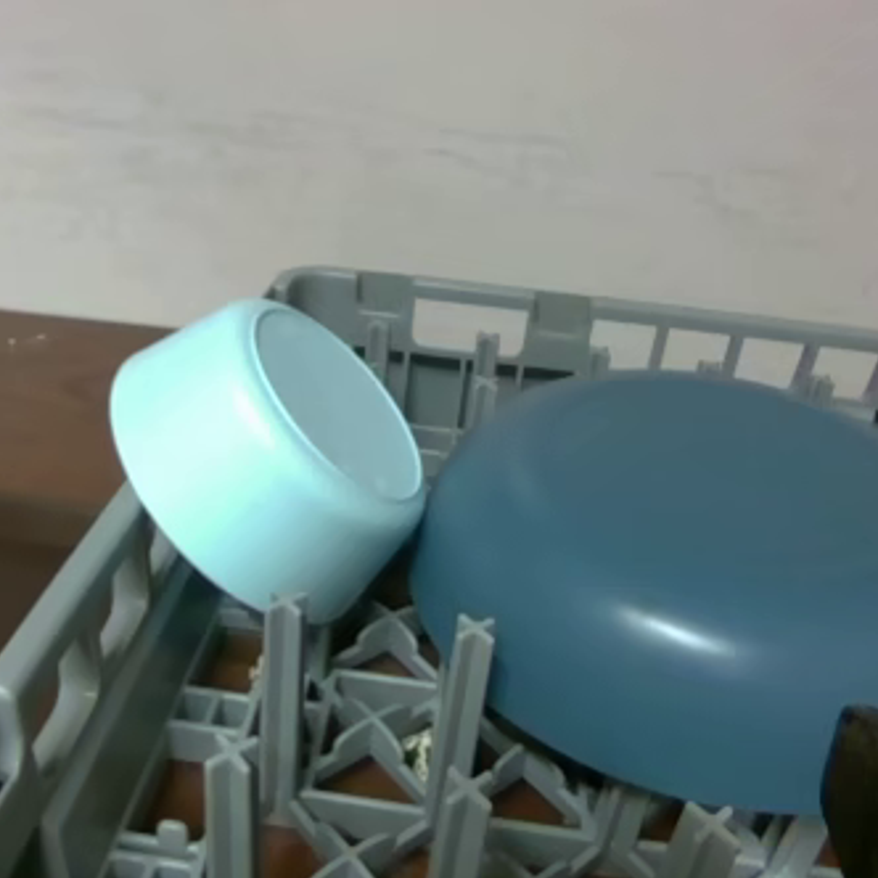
The blue plate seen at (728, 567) sits 0.242 m from the camera.
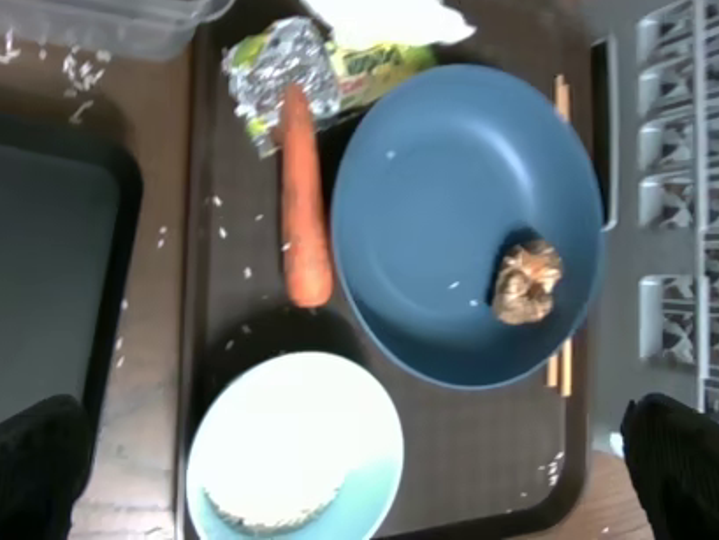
The brown tray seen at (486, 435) sits 0.405 m from the camera.
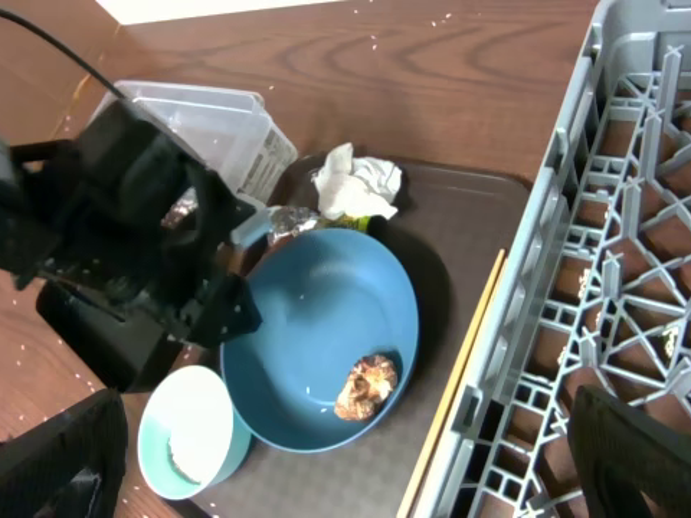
The blue plate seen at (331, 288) sits 0.475 m from the camera.
